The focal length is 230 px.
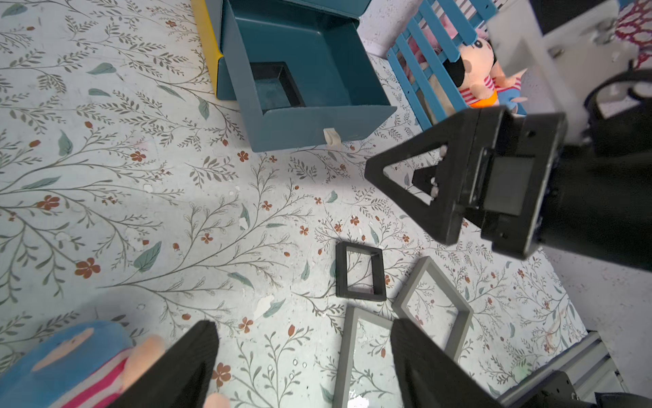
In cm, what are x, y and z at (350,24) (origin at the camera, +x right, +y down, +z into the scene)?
(5.9, -23.9, 32.7)

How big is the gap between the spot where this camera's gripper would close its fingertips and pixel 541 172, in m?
0.130

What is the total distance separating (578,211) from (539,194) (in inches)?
0.74

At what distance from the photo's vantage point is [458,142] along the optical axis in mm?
129

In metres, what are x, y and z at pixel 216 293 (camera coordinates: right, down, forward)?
(-0.103, 0.095, 0.252)

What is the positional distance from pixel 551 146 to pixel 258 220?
0.272m

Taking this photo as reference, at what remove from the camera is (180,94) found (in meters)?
0.330

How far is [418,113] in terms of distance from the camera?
553mm

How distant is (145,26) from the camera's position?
1.160 feet

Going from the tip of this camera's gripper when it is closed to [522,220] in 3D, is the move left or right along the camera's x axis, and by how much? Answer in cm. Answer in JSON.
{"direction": "right", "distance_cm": 10.7}

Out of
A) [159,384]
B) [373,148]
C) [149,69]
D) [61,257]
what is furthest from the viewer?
[373,148]

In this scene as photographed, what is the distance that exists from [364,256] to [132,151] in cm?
33.2

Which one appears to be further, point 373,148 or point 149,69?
point 373,148

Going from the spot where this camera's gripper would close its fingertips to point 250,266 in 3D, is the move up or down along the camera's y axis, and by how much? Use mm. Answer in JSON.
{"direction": "down", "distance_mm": 22}

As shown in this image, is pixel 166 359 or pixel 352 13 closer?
pixel 166 359

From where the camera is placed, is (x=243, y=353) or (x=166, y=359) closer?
(x=166, y=359)

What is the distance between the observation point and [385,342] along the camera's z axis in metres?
0.306

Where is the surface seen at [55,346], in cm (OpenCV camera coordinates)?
(-16.5, 8.8, 14.6)

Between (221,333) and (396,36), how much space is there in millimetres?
731

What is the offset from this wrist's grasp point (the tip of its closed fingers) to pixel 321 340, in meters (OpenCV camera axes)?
(0.014, 0.107, 0.180)

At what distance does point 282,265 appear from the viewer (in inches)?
11.48

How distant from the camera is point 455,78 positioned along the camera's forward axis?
1.673 ft

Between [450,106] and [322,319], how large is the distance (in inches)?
19.60

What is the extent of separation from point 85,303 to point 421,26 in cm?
75.4

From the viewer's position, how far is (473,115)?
4.88 inches

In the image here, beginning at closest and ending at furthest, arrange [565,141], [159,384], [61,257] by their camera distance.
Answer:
[159,384], [565,141], [61,257]

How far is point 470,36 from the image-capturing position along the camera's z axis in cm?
45.0
